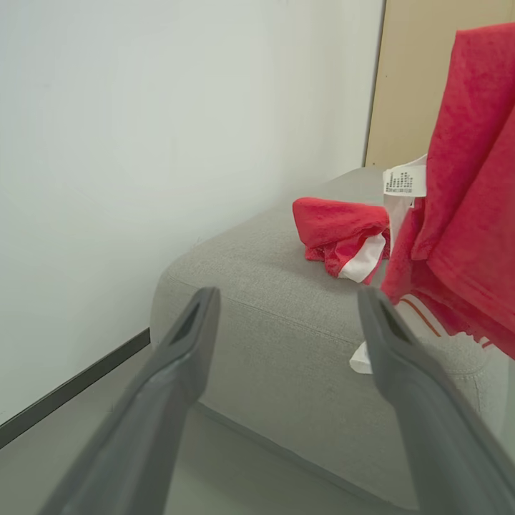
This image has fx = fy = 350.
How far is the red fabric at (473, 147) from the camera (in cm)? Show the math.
Actual size ≈ 25.2 cm
Opposite edges: (468, 31), (482, 336)
Apparent size = √((482 - 468)² + (336 - 31)²) = 305 px
Distance from the camera = focal length · actual size / apparent size = 350 · 25.2 / 305 = 28.9 cm
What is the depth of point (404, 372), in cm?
8.1
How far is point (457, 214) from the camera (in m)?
0.29
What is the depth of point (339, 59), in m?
1.47
